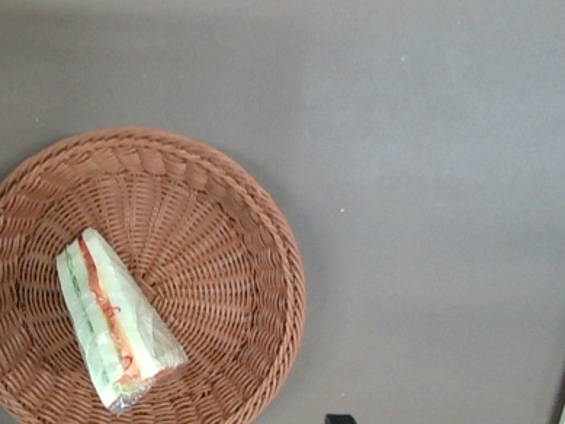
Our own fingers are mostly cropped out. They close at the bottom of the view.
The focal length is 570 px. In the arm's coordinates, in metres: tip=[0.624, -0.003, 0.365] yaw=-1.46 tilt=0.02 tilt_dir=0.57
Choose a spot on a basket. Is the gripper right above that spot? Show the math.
Basket: at (205, 241)
Where the gripper would land: (192, 245)
Gap right in the picture ≈ 0.012 m
Gap up in the picture ≈ 0.003 m
Picture right, in the arm's axes = (cos(yaw), sin(yaw)) = (cos(-1.46), sin(-1.46)) = (0.111, -0.994)
Picture up, in the arm's axes = (-sin(yaw), cos(yaw)) = (0.994, 0.111)
Move = gap right × picture right + gap up × picture up = 0.012 × (0.111, -0.994) + 0.003 × (0.994, 0.111) = (0.004, -0.012) m
New position = tip + move = (0.624, -0.003) + (0.004, -0.012) = (0.628, -0.015) m
Length of the move = √(0.004² + (-0.012)²) = 0.013 m
Lined up (within 0.02 m)? 0.013 < 0.02, so yes
